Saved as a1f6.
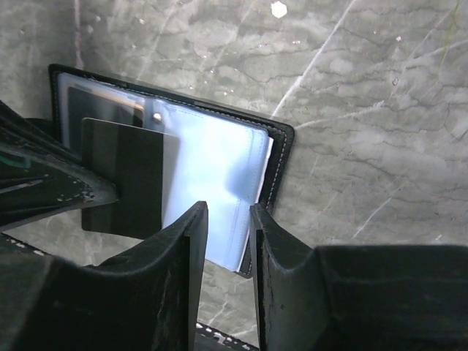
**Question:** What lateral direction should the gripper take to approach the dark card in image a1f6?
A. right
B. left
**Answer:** B

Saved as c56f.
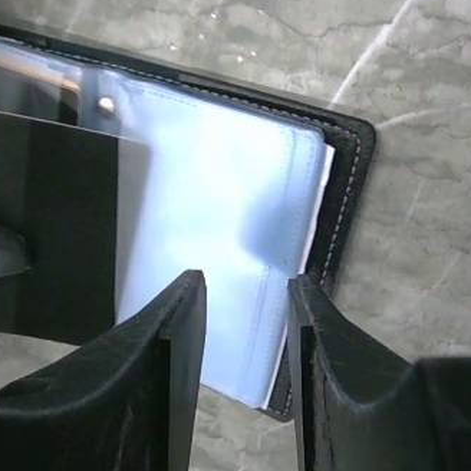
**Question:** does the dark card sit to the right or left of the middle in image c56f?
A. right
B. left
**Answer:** B

